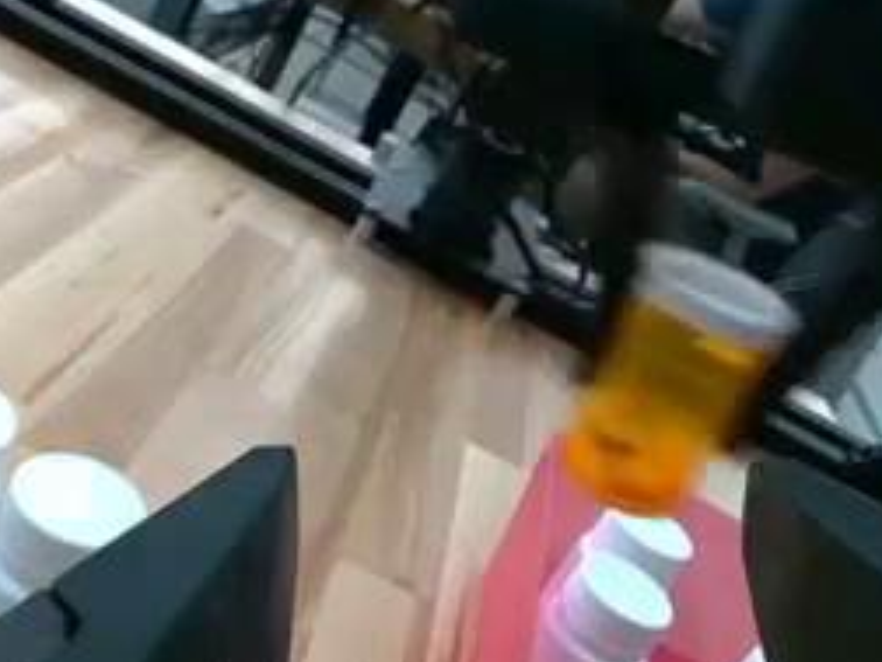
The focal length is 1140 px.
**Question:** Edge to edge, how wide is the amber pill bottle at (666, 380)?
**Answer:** It's about 3.9 centimeters across.

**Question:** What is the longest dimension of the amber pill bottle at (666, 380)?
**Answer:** It's about 7.3 centimeters long.

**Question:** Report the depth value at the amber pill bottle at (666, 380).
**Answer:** About 29.7 centimeters.

